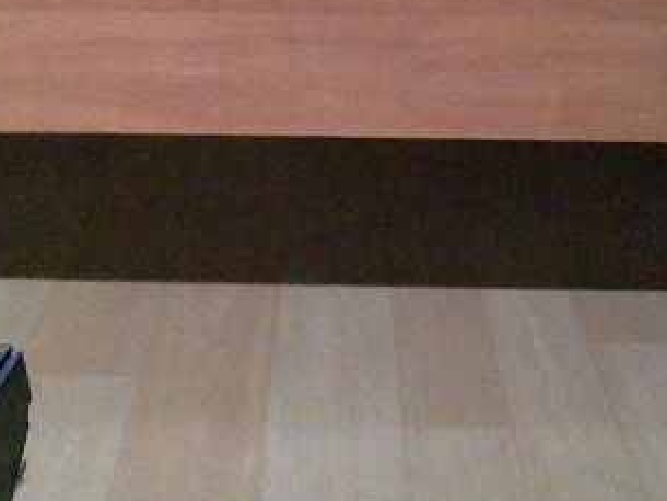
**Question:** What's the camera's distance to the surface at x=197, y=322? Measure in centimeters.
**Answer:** 98.4

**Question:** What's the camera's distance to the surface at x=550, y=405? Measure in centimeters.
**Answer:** 89.3

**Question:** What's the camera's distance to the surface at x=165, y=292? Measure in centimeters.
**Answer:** 101.8

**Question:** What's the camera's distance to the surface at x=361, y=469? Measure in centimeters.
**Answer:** 82.8

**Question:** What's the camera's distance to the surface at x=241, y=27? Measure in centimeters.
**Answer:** 72.9

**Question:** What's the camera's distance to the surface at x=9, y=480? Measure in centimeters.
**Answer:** 9.5

